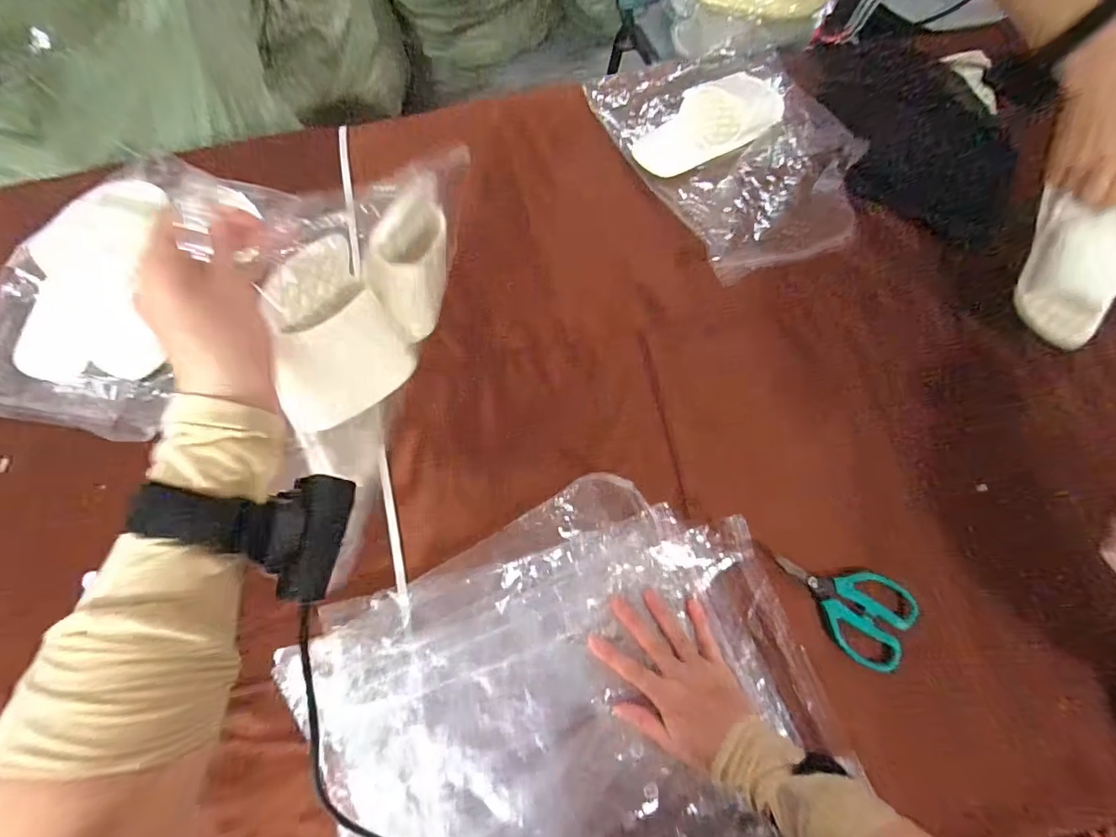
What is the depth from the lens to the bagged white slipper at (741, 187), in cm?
64.6
